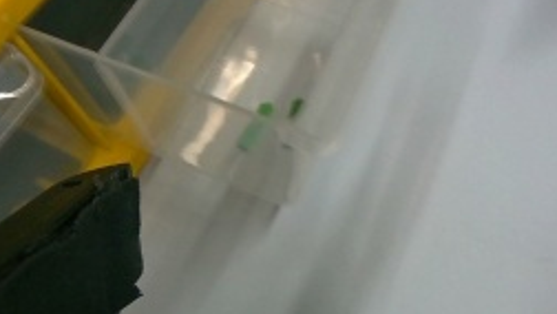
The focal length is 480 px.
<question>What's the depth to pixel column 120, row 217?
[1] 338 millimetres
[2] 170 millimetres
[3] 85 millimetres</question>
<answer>3</answer>
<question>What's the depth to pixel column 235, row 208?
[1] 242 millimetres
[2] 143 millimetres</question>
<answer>1</answer>
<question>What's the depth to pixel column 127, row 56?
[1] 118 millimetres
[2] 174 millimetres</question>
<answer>2</answer>
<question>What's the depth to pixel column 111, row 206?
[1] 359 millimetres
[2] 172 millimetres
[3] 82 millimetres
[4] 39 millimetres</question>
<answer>3</answer>
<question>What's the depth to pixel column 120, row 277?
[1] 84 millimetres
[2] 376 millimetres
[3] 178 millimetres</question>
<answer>1</answer>
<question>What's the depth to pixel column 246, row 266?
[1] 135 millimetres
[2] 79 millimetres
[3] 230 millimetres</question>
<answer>3</answer>
